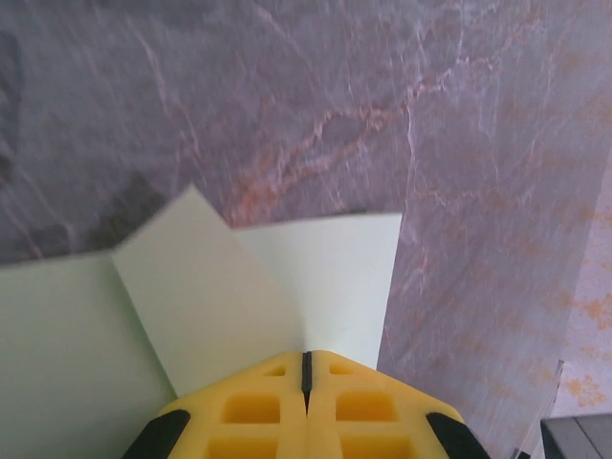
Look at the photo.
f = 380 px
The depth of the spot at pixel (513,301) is 25.6 cm.
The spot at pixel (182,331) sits 6.9 cm from the camera.
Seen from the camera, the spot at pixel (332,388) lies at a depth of 7.1 cm.
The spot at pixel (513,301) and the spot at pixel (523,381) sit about 15.2 cm from each other.
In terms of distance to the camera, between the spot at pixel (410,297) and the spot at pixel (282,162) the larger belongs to the spot at pixel (410,297).
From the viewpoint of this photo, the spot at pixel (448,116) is 12.7 cm away.
